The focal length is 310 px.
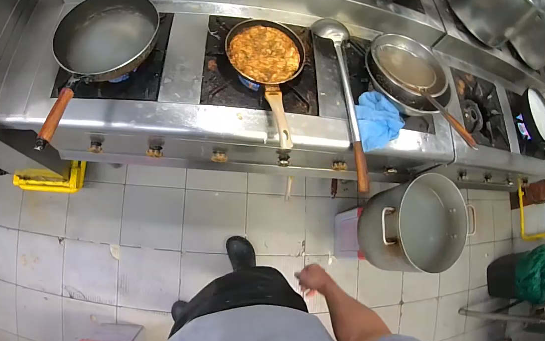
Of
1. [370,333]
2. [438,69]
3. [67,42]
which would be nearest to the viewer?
[370,333]

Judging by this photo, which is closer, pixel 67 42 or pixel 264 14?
pixel 67 42

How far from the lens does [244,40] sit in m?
0.728

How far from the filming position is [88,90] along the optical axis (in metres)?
0.630

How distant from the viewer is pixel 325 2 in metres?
0.889

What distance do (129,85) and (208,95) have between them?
20.7cm

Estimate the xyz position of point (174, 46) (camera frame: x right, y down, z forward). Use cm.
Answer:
(-25.2, -33.3, 73.7)

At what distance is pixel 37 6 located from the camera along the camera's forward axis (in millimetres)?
640

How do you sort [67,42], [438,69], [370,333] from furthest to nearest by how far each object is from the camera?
[438,69] → [67,42] → [370,333]

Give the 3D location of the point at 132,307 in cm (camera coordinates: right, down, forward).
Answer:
(-60.9, 62.2, 116.9)

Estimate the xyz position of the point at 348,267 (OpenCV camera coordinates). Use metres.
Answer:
(0.391, 0.483, 1.452)

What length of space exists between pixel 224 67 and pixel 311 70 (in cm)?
23.3

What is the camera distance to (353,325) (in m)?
0.488

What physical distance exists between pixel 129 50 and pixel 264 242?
1.048 meters

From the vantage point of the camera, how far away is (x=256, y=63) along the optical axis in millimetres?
720

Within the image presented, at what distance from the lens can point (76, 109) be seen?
0.953 metres

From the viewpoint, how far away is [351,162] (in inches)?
35.05

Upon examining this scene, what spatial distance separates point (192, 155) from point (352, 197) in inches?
38.83

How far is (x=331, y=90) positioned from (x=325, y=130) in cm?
11.9

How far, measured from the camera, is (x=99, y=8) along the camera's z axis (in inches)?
25.40

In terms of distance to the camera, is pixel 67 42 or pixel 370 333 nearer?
pixel 370 333

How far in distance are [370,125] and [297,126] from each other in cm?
19.8
